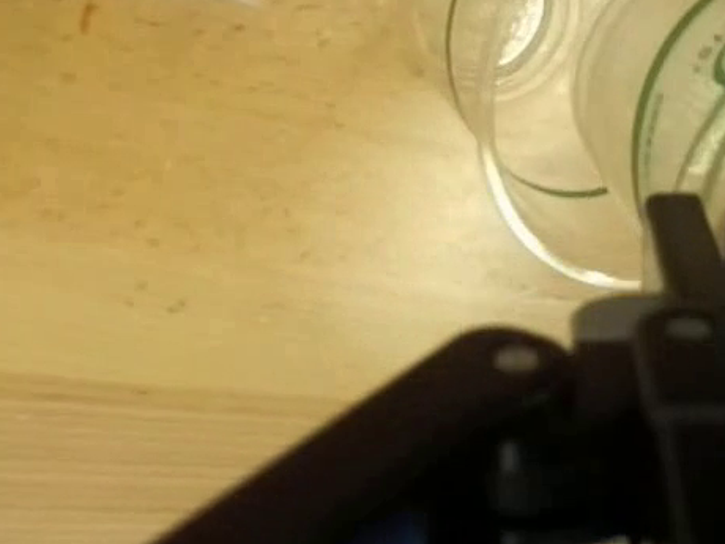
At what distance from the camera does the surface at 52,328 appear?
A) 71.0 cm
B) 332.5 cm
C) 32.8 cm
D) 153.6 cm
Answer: C
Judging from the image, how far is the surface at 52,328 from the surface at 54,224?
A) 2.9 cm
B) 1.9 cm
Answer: A
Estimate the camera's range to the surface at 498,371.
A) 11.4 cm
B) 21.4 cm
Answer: A
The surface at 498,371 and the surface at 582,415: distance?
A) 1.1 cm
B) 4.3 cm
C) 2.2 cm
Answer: A
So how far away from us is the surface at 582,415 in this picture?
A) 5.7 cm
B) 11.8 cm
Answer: B
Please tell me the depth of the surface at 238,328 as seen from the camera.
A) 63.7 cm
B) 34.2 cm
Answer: B
